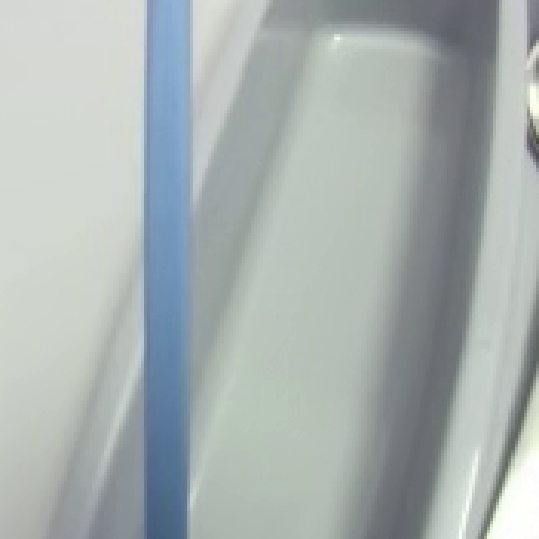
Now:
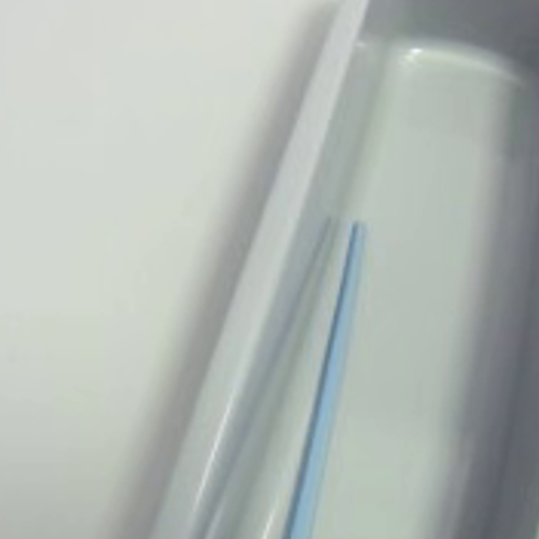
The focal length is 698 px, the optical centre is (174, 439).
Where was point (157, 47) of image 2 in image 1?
[95, 53]
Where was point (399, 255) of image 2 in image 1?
[320, 234]
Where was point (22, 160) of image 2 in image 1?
out of view
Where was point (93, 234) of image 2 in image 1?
[32, 234]
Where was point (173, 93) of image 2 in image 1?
[108, 96]
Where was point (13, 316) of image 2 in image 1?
out of view
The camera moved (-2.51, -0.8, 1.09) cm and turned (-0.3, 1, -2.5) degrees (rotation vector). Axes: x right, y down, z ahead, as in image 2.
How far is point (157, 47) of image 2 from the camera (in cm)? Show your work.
Same point in image 1: (95, 53)
Lens distortion: too large to triangulate
Depth: about 26.1 cm
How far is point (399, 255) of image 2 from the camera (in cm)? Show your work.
Same point in image 1: (320, 234)
Lens distortion: too large to triangulate
Depth: about 21.3 cm
